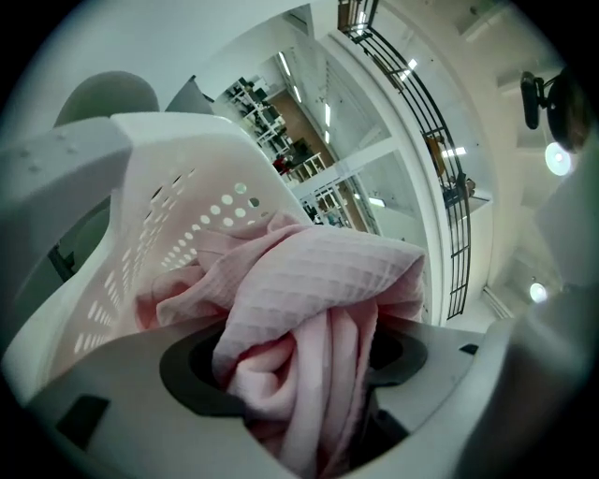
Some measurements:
Query: How far back from the lens is pixel column 347, row 168?
Result: Approximately 2.04 m.
Query: From the camera's point of view, is pixel column 389, row 127 or pixel column 428, row 237 farther away?
Result: Pixel column 428, row 237.
Query: i need the depth for pixel column 408, row 162
Result: Approximately 1.81 m.
Query: How far away does pixel column 307, row 187 sit from the point where this was shot?
Result: Approximately 2.25 m.
